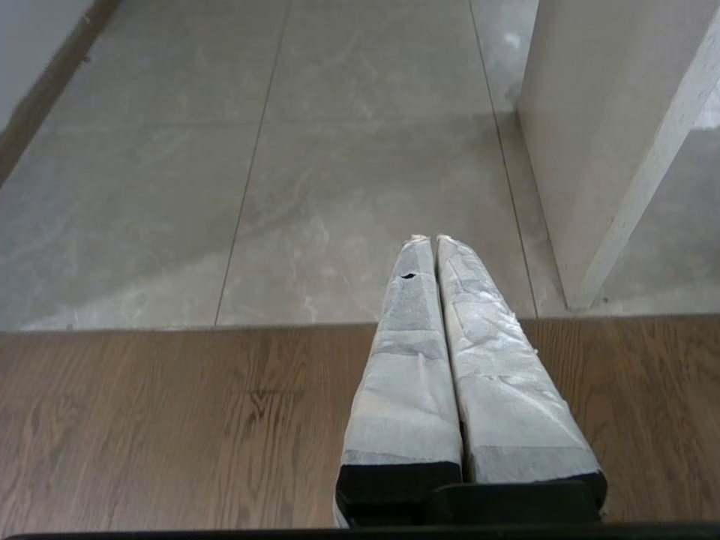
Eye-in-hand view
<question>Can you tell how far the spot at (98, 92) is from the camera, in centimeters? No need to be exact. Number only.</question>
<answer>145</answer>
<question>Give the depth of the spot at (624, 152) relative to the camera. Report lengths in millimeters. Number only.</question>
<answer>643</answer>
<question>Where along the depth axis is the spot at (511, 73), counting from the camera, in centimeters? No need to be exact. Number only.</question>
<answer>135</answer>
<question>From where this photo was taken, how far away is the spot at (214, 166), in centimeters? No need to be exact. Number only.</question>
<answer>122</answer>
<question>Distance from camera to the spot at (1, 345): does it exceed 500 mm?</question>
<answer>Yes.</answer>
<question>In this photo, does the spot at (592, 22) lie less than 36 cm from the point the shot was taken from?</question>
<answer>No.</answer>
